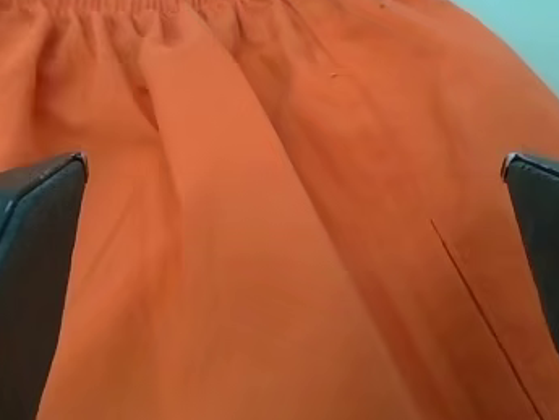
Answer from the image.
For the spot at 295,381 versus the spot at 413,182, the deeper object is the spot at 413,182.
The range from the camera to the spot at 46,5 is 19.5 centimeters.
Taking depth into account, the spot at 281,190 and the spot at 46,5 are 10.7 centimeters apart.
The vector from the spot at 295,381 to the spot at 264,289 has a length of 1.9 centimeters.
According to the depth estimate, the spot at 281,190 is 14.6 centimeters from the camera.
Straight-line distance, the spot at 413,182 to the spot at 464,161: 1.2 centimeters.
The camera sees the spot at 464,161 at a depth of 15.1 centimeters.
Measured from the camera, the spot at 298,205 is 14.3 centimeters away.
